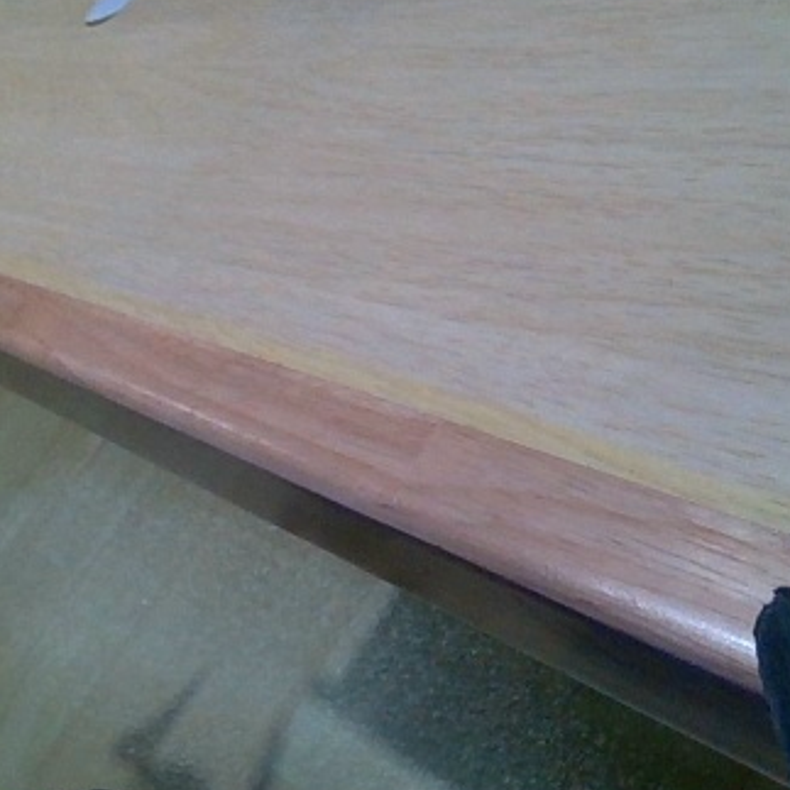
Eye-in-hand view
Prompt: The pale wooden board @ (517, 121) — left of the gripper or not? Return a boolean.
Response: False

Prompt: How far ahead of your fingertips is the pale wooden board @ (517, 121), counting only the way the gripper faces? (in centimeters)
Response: 15.8 cm.

